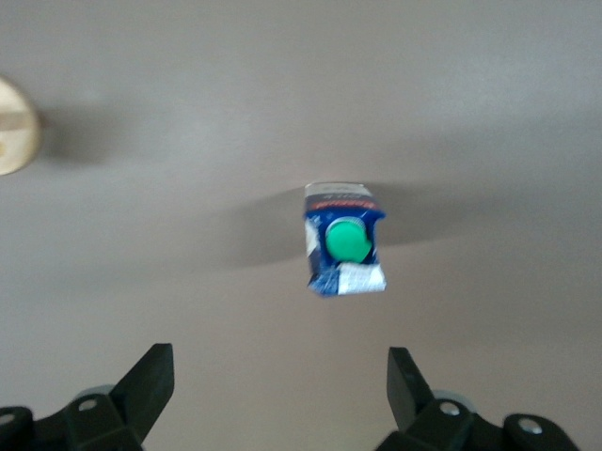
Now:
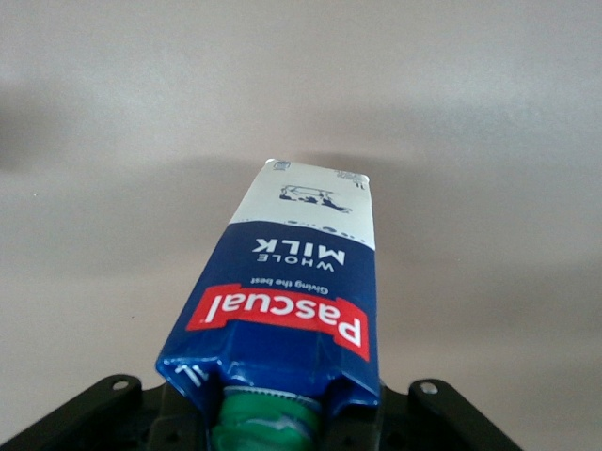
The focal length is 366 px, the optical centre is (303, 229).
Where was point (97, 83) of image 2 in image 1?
[154, 90]
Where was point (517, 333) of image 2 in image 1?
[520, 255]
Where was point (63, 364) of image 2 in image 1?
[145, 313]
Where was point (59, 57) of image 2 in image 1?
[129, 77]
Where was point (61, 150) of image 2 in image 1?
[134, 143]
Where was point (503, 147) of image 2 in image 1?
[471, 92]
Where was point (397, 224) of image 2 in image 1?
[392, 168]
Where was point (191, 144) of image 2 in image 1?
[223, 125]
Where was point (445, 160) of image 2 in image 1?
[423, 109]
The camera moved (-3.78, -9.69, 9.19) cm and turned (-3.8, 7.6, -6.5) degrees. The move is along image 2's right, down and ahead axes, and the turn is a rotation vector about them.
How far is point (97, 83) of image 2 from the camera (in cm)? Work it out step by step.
Match in image 1: (154, 90)
Lens distortion: small
Without the rotation = (154, 90) rotated by (3.8, -7.6, 6.5) degrees = (108, 31)
Disparity in y = 31 - 83 = -52 px
Pixels from centre = 31 - 229 = -198 px
Depth = (focal length * move down - pixels from centre * move ahead) / disparity = (366 * (-9.69) - (-198) * 9.19) / (-52) = (-3546.54 - (-1819.62)) / (-52) = -1726.92 / (-52) = 33.2 cm
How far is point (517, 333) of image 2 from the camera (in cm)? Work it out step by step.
Match in image 1: (520, 255)
Lens distortion: small
Without the rotation = (520, 255) rotated by (3.8, -7.6, 6.5) degrees = (456, 250)
Disparity in y = 250 - 333 = -83 px
Pixels from centre = 250 - 229 = 21 px
Depth = (focal length * move down - pixels from centre * move ahead) / disparity = (366 * (-9.69) - 21 * 9.19) / (-83) = (-3546.54 - 192.99) / (-83) = -3739.53 / (-83) = 45.1 cm
